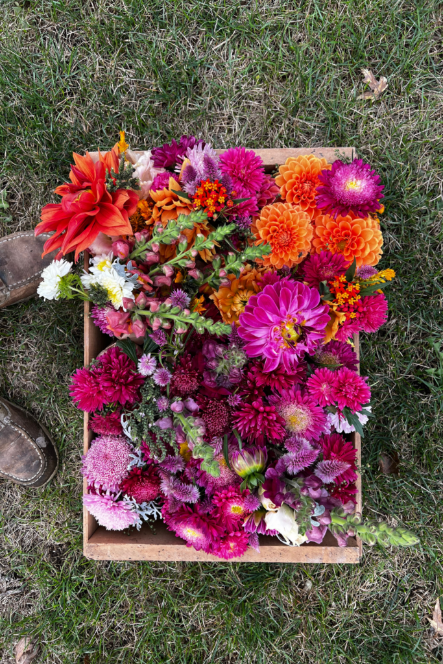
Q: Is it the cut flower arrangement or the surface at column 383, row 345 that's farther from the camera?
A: The surface at column 383, row 345
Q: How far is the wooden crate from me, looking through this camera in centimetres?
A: Around 68.8 centimetres
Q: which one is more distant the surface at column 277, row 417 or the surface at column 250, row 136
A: The surface at column 250, row 136
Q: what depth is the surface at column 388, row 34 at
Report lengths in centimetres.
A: Around 83.7 centimetres
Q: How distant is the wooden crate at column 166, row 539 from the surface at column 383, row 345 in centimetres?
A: Around 43.5 centimetres
